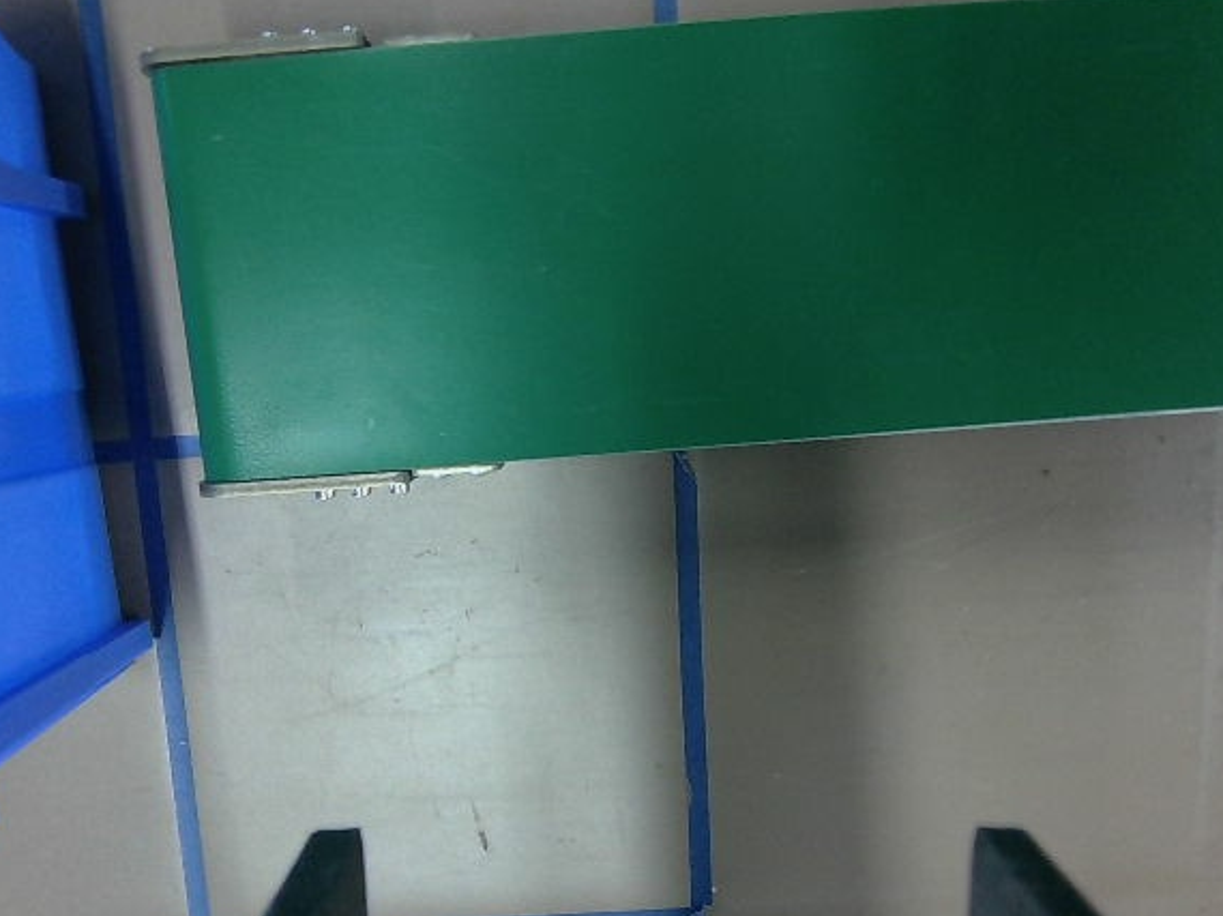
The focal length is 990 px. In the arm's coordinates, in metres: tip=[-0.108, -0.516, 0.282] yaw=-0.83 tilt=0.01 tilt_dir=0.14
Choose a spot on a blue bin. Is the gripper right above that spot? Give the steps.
Blue bin: at (20, 631)
Going straight down, the gripper lands at: (628, 550)
Offset right in the picture ≈ -0.229 m
Offset up in the picture ≈ -0.012 m
Picture right, in the arm's axes = (cos(yaw), sin(yaw)) = (cos(-0.83), sin(-0.83)) = (0.675, -0.738)
Picture up, in the arm's axes = (-sin(yaw), cos(yaw)) = (0.738, 0.675)
Move = offset right × picture right + offset up × picture up = -0.229 × (0.675, -0.738) + (-0.012) × (0.738, 0.675) = (-0.163, 0.161) m
Goal = tip + move = (-0.108, -0.516) + (-0.163, 0.161) = (-0.271, -0.355) m
Distance to move = √((-0.163)² + 0.161²) = 0.229 m
Lined up (within 0.02 m)? 0.229 ≥ 0.02, so no
